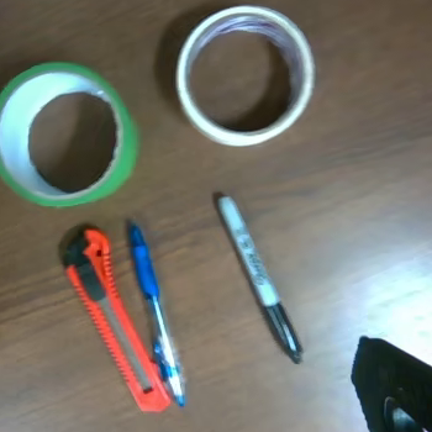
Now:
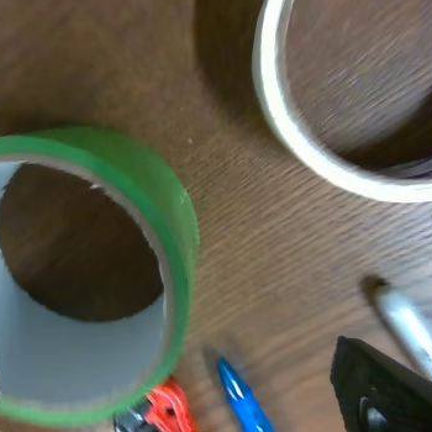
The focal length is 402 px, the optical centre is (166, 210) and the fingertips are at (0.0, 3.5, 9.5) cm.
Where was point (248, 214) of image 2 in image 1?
[163, 147]
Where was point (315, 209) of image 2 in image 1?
[197, 151]
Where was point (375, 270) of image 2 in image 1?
[222, 189]
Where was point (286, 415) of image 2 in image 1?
[164, 269]
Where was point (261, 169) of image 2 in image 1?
[174, 128]
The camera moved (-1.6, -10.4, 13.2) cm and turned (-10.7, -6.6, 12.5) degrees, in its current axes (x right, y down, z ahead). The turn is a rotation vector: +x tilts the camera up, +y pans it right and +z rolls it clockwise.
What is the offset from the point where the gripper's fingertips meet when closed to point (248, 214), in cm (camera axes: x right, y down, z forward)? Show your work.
In image 1: (163, 147)
Lens distortion: small
Corrected for the turn = (163, 147) rotated by (10.7, 6.6, -12.5) degrees = (187, 64)
Parallax in y = 64 - 214 = -150 px
Pixels from centre = 64 - 210 = -146 px
Depth = (focal length × move down - pixels from centre × move ahead) / parallax = (402 × (-10.4) - (-146) × 13.2) / (-150) = (-4180.8 - (-1927.2)) / (-150) = -2253.6 / (-150) = 15.0 cm
Right of the camera = (x - centre x) × depth / focal length = (248 - 166) × 15.0 / 402 = 3.1 cm
Down from the camera = (y - centre y) × depth / focal length = (214 - 210) × 15.0 / 402 = 0.1 cm
Offset = (right, down, depth) - fingertips = (3.1, 0.1, 15.0) - (0.0, 3.5, 9.5) = (3.1, -3.4, 5.5) cm
Between the fingers? no
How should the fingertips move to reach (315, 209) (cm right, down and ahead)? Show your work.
In image 1: (197, 151)
Lens distortion: small
Corrected for the turn = (197, 151) rotated by (10.7, 6.6, -12.5) degrees = (224, 59)
Parallax in y = 59 - 209 = -150 px
Pixels from centre = 59 - 210 = -151 px
Depth = (focal length × move down - pixels from centre × move ahead) / parallax = (402 × (-10.4) - (-151) × 13.2) / (-150) = (-4180.8 - (-1993.2)) / (-150) = -2187.6 / (-150) = 14.6 cm
Right of the camera = (x - centre x) × depth / focal length = (315 - 166) × 14.6 / 402 = 5.4 cm
Down from the camera = (y - centre y) × depth / focal length = (209 - 210) × 14.6 / 402 = 0.0 cm
Offset = (right, down, depth) - fingertips = (5.4, 0.0, 14.6) - (0.0, 3.5, 9.5) = (5.4, -3.5, 5.1) cm
Between the fingers? no
